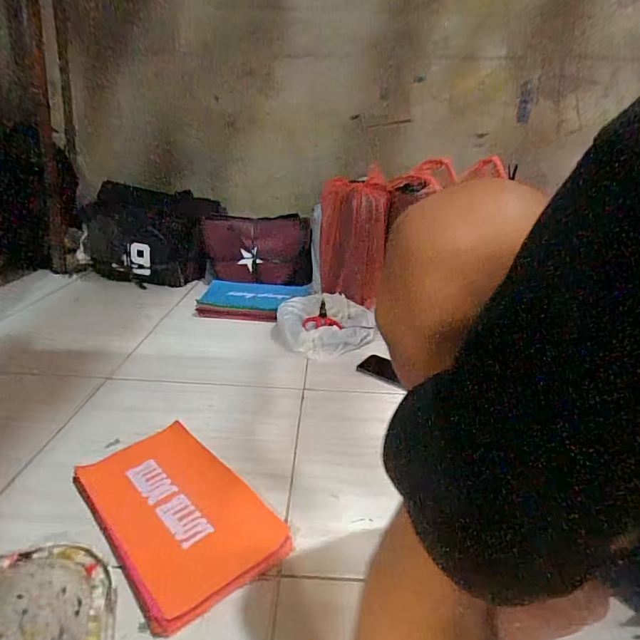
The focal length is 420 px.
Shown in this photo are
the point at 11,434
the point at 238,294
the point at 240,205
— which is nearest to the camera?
the point at 11,434

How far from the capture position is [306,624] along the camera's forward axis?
449 millimetres

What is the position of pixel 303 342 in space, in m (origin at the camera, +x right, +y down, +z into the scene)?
(-0.037, 0.052, 0.981)

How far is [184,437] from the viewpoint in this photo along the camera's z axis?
68.7 centimetres

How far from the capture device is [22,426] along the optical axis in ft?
2.492

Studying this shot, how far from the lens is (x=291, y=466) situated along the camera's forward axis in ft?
2.169

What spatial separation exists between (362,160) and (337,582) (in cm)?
111.7

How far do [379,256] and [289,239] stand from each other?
1.333ft

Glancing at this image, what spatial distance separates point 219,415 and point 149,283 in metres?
0.831

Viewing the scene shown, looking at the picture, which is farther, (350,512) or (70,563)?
(350,512)

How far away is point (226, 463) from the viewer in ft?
2.146

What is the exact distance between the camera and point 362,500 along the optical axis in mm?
600

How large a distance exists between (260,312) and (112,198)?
617mm

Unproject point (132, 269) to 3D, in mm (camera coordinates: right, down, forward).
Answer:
(-622, -170, 1411)

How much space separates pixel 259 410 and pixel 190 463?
18.0 centimetres

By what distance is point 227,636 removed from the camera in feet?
1.409

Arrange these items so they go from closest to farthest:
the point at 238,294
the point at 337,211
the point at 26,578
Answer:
the point at 26,578 < the point at 337,211 < the point at 238,294

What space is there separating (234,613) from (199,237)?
1.161 meters

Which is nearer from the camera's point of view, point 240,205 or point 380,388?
point 380,388

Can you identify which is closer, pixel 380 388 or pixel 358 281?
pixel 380 388

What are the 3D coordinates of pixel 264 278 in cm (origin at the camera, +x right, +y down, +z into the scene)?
(-19.7, -14.9, 151.1)

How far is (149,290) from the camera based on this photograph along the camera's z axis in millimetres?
1409

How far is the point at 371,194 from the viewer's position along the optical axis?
1.095 m
